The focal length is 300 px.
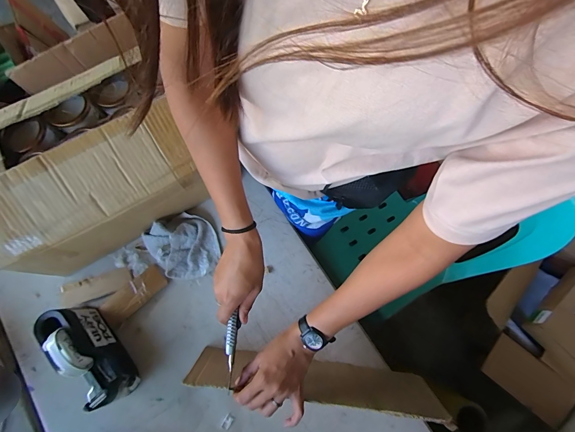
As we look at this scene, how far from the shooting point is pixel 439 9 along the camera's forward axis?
80 mm

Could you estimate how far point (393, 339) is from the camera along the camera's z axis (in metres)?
1.370

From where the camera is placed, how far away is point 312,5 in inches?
7.01

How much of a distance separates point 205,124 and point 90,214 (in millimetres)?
276

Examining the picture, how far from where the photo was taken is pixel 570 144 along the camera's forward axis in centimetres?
17.2

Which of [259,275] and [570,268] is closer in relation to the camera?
[259,275]

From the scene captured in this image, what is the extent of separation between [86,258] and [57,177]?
0.203m

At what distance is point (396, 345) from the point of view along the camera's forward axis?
135.0cm

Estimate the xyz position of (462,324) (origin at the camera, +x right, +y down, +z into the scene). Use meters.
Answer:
(0.714, 0.442, 1.235)

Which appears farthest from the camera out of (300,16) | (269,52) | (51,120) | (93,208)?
(51,120)

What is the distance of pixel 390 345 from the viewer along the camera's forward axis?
4.467 ft

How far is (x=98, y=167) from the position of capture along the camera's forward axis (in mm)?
482

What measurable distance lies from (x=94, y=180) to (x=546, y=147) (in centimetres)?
55.3

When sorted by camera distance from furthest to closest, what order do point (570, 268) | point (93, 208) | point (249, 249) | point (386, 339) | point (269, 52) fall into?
point (386, 339)
point (570, 268)
point (93, 208)
point (249, 249)
point (269, 52)

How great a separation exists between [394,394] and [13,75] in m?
1.190

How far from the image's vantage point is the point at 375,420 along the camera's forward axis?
22.55 inches

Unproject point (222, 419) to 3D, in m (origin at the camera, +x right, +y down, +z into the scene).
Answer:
(-0.124, 0.390, 0.580)

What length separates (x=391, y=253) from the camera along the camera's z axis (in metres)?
0.373

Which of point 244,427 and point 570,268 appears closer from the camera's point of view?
point 244,427

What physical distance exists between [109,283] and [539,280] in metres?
1.249

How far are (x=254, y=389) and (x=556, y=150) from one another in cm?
43.3

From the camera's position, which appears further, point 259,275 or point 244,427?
point 244,427

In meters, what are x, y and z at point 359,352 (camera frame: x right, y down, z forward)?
(0.145, 0.275, 0.608)
